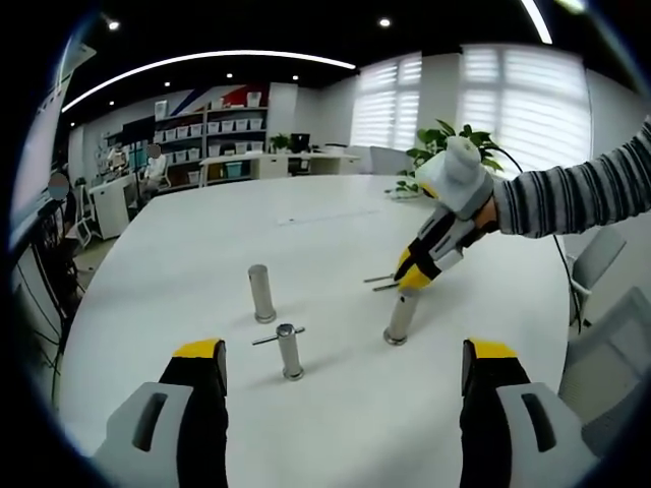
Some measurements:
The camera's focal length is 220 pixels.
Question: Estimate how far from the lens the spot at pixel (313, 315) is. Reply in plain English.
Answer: The depth of the spot at pixel (313, 315) is 23.9 cm.

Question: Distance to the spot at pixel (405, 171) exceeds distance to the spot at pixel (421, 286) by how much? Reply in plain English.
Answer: The distance from the camera to the spot at pixel (405, 171) exceeds that to the spot at pixel (421, 286) by 58.8 cm.

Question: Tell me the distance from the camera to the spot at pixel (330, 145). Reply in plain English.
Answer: The distance from the camera to the spot at pixel (330, 145) is 354.3 cm.

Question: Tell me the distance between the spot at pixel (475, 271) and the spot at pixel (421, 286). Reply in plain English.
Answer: The Euclidean distance from the spot at pixel (475, 271) to the spot at pixel (421, 286) measures 17.8 cm.

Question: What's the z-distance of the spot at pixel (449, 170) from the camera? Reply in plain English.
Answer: The spot at pixel (449, 170) is at a depth of 18.2 cm.

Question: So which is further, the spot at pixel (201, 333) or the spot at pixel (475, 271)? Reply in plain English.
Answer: Between the spot at pixel (201, 333) and the spot at pixel (475, 271), the more distant from the lens is the spot at pixel (475, 271).

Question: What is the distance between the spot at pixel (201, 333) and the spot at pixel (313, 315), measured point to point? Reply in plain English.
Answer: The spot at pixel (201, 333) and the spot at pixel (313, 315) sit about 13.2 cm from each other.

